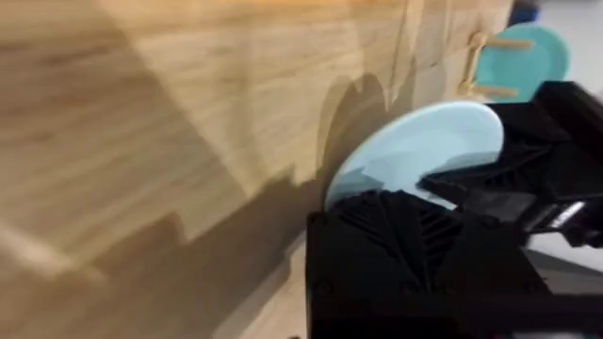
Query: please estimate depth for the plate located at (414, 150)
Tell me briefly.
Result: Depth: 0.190 m.
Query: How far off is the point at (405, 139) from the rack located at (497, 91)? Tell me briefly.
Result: That's roughly 0.408 m.
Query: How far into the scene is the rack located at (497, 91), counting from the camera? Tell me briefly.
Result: About 0.501 m from the camera.
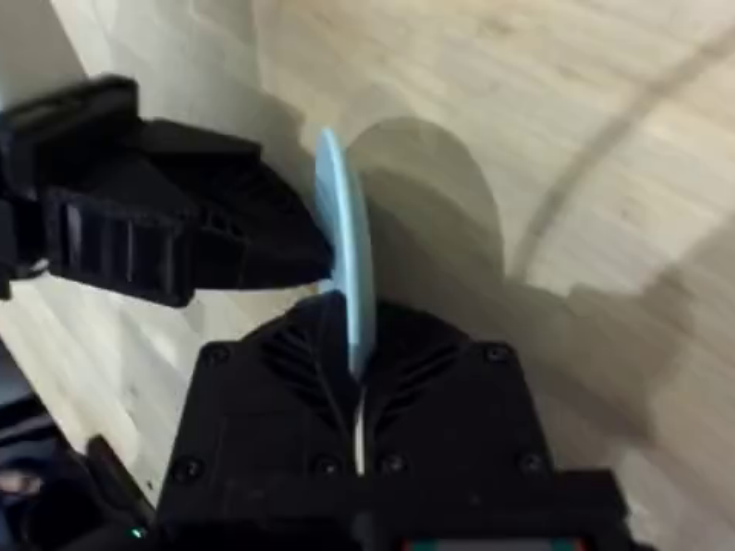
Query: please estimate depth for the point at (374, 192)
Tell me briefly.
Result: Depth: 0.240 m.
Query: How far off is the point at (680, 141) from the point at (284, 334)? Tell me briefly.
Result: That's roughly 0.129 m.
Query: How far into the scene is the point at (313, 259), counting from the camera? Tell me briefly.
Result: About 0.221 m from the camera.
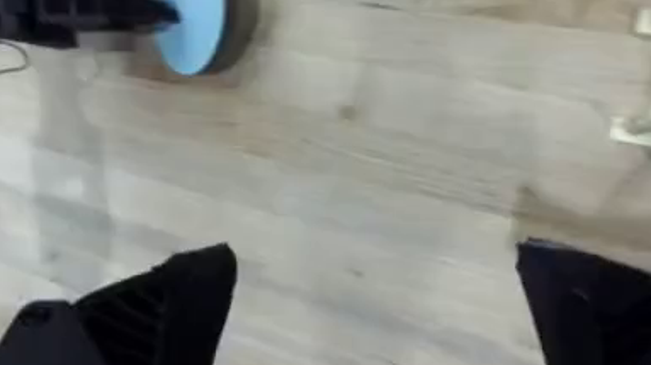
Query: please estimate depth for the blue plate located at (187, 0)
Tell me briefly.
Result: Depth: 0.542 m.
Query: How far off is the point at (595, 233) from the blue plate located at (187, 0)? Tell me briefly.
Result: That's roughly 0.377 m.
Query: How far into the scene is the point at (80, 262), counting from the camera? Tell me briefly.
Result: About 0.652 m from the camera.
